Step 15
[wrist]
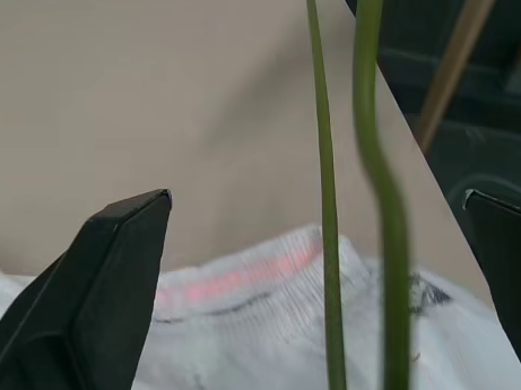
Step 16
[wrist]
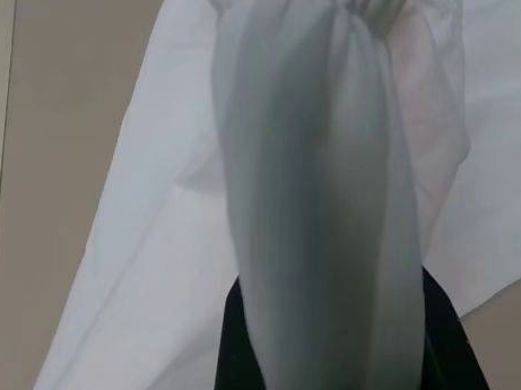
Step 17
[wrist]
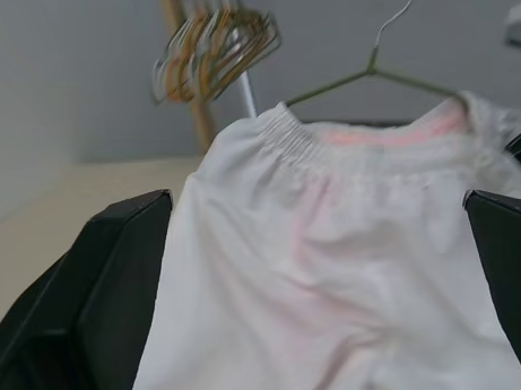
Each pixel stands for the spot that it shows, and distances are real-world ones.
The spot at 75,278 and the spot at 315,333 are 27.1 cm apart.
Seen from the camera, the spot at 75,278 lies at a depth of 6.6 cm.
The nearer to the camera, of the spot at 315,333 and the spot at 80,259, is the spot at 80,259.
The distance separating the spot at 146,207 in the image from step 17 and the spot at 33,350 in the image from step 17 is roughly 3.4 cm.
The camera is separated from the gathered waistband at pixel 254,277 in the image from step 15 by 24.2 cm.
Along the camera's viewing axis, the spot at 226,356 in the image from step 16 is 7.0 cm out.
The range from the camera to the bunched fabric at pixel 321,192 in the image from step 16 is 6.5 cm.
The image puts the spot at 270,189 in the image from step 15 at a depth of 28.6 cm.
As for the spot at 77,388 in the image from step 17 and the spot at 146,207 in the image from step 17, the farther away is the spot at 146,207 in the image from step 17.
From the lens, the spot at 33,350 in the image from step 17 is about 6.1 cm away.
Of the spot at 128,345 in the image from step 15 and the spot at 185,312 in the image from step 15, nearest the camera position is the spot at 128,345 in the image from step 15.
